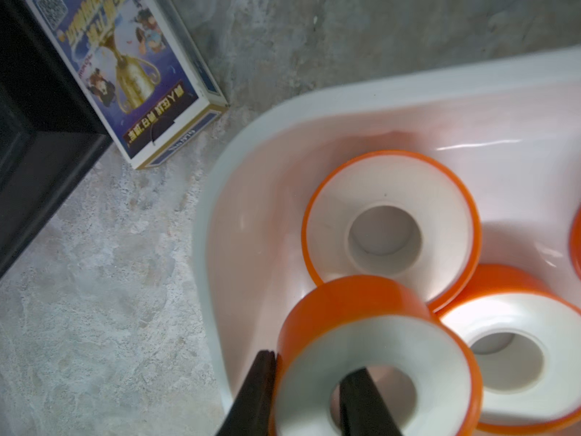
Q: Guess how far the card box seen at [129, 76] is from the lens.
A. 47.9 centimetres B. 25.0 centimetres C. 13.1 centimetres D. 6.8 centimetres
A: C
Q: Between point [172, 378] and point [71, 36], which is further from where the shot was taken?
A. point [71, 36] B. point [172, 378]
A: B
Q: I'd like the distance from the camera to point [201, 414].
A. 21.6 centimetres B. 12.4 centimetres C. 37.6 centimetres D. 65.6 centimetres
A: A
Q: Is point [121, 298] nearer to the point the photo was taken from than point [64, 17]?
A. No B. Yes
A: A
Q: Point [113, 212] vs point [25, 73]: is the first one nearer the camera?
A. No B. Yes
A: A
